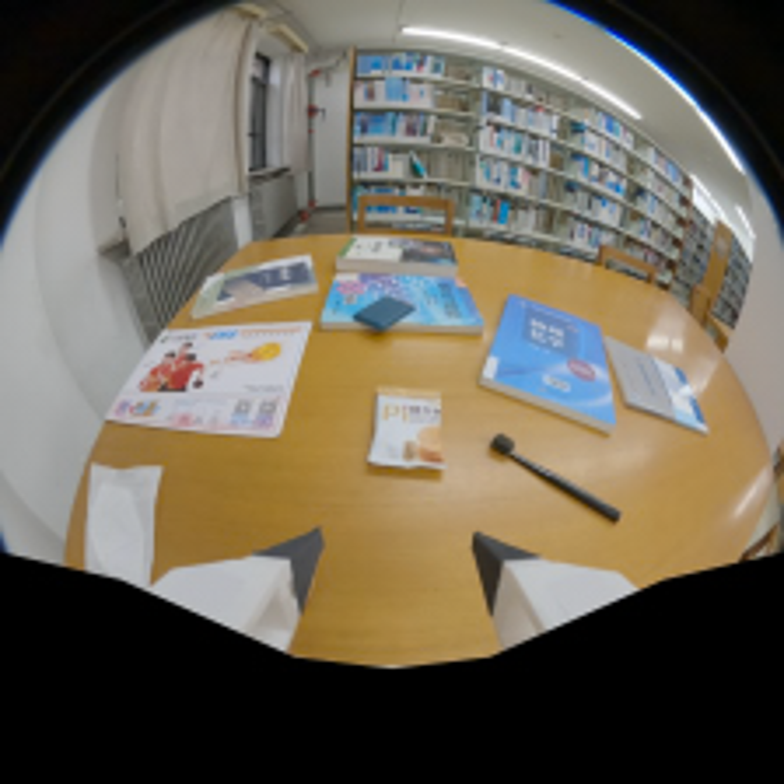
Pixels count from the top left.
What's the grasp width for the biscuit packet? Use inches. A rough figure will do.
Answer: 3 in
